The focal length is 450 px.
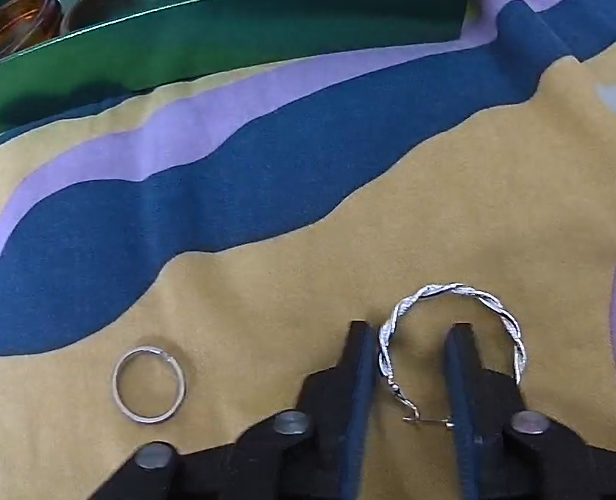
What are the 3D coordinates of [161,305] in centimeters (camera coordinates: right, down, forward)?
(-4.1, 1.5, 11.9)

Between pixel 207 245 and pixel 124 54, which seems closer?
pixel 207 245

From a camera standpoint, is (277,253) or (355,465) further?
(277,253)

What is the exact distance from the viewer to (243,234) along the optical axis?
5.00 inches

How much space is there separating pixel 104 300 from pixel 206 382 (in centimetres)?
4.0

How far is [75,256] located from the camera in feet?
0.418

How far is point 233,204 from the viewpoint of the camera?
132 mm

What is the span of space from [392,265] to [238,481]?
7.0 cm

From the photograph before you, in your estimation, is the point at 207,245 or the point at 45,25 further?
the point at 45,25

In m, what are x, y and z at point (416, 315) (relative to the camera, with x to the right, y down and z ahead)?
(0.027, 0.017, 0.111)

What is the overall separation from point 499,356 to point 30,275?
0.457ft

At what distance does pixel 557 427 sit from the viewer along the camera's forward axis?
7.1 cm

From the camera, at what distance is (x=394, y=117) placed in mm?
140

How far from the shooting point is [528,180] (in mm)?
123

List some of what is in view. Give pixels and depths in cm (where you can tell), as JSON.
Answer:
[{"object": "green tray", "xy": [178, 40], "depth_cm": 14.7}, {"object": "twisted silver hoop earring", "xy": [443, 294]}, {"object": "plain ring", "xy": [148, 386]}]

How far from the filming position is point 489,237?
0.117m

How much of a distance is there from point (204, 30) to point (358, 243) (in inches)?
3.71
